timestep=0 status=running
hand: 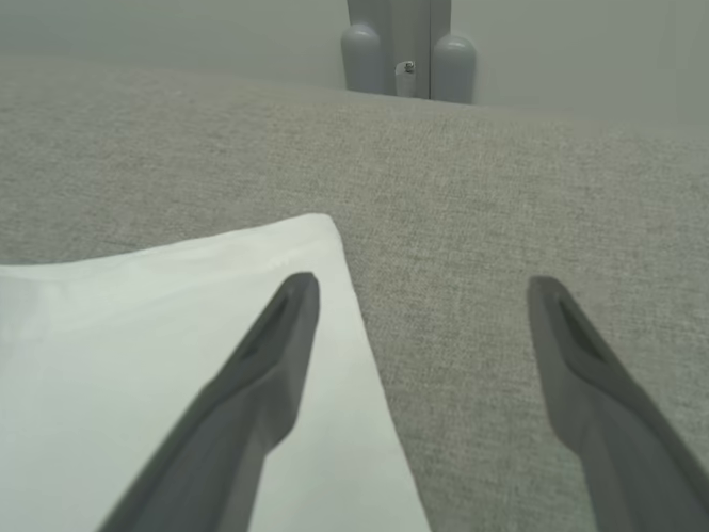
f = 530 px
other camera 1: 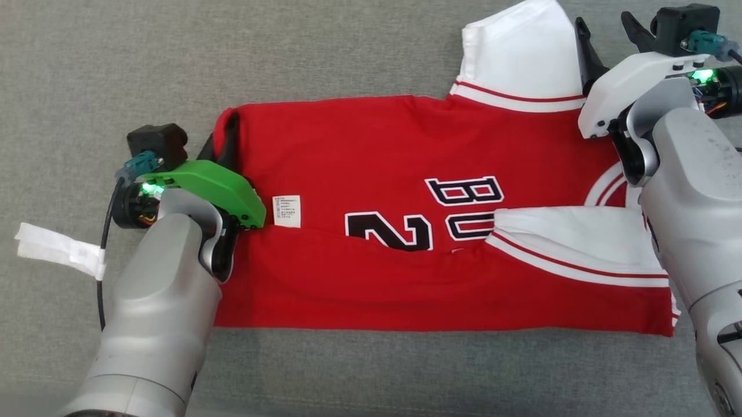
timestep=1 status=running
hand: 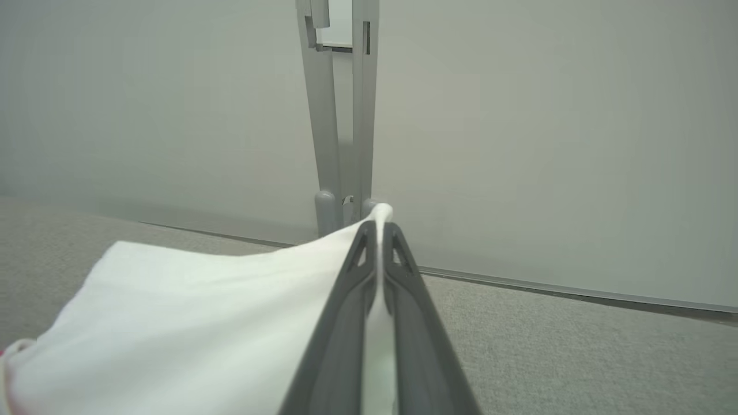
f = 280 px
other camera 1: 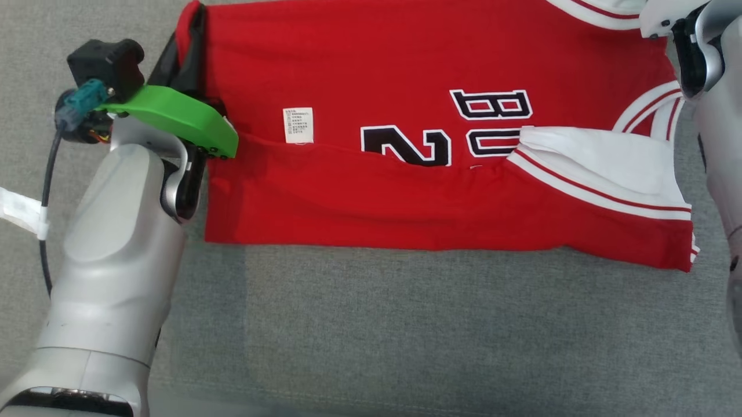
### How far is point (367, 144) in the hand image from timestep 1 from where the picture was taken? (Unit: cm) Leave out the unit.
44

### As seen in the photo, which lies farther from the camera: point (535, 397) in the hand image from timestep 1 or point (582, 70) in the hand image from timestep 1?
point (582, 70) in the hand image from timestep 1

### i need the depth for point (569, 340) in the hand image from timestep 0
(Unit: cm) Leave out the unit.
8

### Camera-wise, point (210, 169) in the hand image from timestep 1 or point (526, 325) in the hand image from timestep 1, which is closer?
point (526, 325) in the hand image from timestep 1

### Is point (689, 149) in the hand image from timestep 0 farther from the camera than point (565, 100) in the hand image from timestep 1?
no

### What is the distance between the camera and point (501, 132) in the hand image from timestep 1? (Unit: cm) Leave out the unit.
39

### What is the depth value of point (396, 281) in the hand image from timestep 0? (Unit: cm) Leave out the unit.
16

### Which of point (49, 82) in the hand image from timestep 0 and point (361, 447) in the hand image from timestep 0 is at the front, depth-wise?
point (361, 447) in the hand image from timestep 0

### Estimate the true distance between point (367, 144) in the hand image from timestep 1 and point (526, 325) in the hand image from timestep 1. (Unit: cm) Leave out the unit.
32

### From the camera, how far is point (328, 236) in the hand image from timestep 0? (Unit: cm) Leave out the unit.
18

